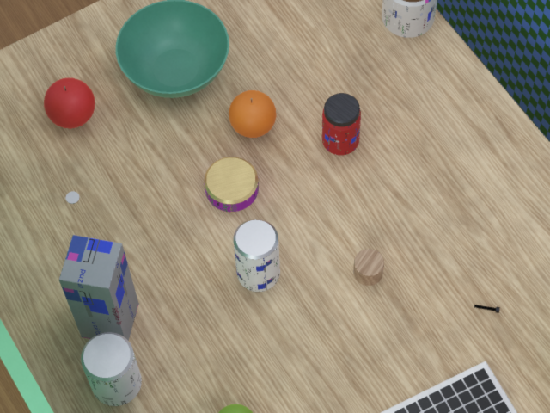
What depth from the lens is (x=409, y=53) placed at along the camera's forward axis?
7.240ft

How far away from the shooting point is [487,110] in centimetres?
215.0

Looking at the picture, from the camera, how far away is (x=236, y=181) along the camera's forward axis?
81.04 inches

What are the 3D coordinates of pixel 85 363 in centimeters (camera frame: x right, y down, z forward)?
(-26.5, 21.9, 184.0)

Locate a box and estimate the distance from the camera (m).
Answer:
(99, 287), 1.792 m

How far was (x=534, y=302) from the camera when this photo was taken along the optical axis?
1.99 m

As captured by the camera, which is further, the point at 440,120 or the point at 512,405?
the point at 440,120

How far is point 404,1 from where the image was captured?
7.017ft

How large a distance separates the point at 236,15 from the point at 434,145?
1.366 feet

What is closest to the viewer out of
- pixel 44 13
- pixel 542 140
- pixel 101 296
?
pixel 101 296

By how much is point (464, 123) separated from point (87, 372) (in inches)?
29.24

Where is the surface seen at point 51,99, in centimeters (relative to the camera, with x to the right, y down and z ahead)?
(-35.6, -17.1, 209.8)

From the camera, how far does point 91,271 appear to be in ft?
5.91

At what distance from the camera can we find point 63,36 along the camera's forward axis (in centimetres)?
224.0

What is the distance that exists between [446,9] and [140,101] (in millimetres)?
737

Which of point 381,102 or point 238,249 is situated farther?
point 381,102

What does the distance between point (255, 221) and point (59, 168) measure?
15.00 inches

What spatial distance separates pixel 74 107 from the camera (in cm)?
209.4
